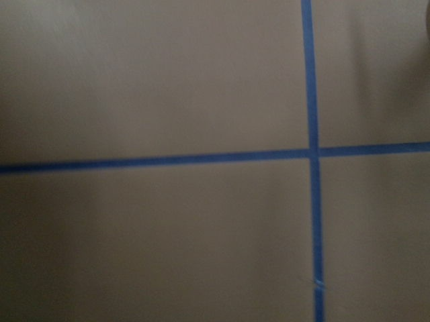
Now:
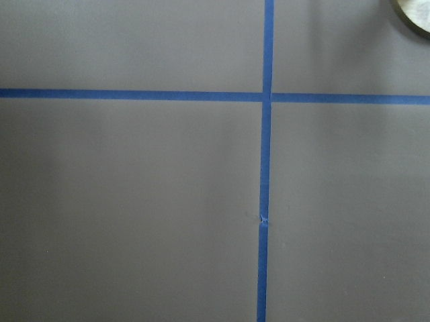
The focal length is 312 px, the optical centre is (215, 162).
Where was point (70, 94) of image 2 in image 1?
[110, 163]
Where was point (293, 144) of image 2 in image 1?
[345, 201]
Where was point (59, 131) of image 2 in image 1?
[101, 201]
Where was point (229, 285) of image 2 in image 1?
out of view
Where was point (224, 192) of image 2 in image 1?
[275, 255]
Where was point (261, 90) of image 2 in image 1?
[307, 146]
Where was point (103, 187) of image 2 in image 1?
[148, 256]
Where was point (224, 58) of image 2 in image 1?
[265, 115]
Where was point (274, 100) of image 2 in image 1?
[322, 155]
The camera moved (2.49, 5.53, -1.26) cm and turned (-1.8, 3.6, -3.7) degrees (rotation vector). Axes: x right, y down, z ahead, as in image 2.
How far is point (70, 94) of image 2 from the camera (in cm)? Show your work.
Same point in image 1: (110, 163)
Lens distortion: small
Corrected for the turn = (110, 163) rotated by (1.8, -3.6, 3.7) degrees = (88, 146)
Parallax in y = 146 − 94 = 52 px
Pixels from centre = 146 − 162 = -16 px
Depth = (focal length × move down − pixels from centre × move ahead) ÷ parallax = (312 × 5.53 − (-16) × (-1.26)) ÷ 52 = (1725.36 − 20.16) ÷ 52 = 1705.2 ÷ 52 = 32.8 cm
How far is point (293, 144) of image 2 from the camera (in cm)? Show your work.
Same point in image 1: (345, 201)
Lens distortion: small
Corrected for the turn = (345, 201) rotated by (1.8, -3.6, 3.7) degrees = (320, 198)
Parallax in y = 198 − 144 = 54 px
Pixels from centre = 198 − 162 = 36 px
Depth = (focal length × move down − pixels from centre × move ahead) ÷ parallax = (312 × 5.53 − 36 × (-1.26)) ÷ 54 = (1725.36 − (-45.36)) ÷ 54 = 1770.72 ÷ 54 = 32.8 cm
